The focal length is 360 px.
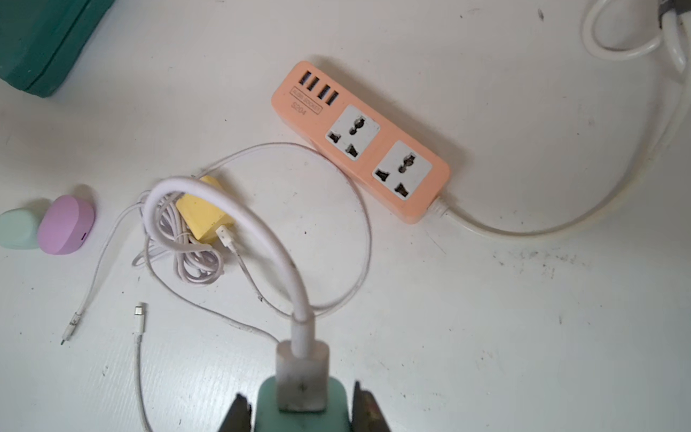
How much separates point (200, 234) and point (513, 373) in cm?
26.7

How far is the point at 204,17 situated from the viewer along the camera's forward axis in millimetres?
366

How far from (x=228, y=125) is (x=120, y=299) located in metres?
0.193

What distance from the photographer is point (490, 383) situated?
284 millimetres

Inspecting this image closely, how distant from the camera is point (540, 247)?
0.296m

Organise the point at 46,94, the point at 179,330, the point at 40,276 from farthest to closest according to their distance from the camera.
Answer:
the point at 46,94 → the point at 40,276 → the point at 179,330

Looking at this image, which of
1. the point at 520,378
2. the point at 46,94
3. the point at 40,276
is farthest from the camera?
the point at 46,94

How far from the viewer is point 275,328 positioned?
30.5 cm

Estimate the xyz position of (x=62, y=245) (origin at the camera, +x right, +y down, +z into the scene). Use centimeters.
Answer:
(-28.1, 2.7, 32.0)

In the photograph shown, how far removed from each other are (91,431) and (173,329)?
12.0 centimetres

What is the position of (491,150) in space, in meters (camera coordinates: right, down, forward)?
(0.115, -0.050, 0.310)

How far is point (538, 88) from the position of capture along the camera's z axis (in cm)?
31.3

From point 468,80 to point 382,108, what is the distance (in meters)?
0.073

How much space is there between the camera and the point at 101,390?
0.313 meters

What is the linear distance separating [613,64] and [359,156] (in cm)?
20.7

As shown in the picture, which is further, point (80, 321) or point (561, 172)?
point (80, 321)

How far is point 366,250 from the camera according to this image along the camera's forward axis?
30.8 centimetres

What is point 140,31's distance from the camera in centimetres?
37.5

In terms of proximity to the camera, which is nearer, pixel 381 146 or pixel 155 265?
pixel 381 146

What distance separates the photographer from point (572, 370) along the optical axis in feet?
0.918

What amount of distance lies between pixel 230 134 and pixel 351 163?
0.132 meters

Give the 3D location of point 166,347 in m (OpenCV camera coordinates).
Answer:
(-0.167, 0.114, 0.313)

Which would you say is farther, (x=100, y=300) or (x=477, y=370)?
(x=100, y=300)
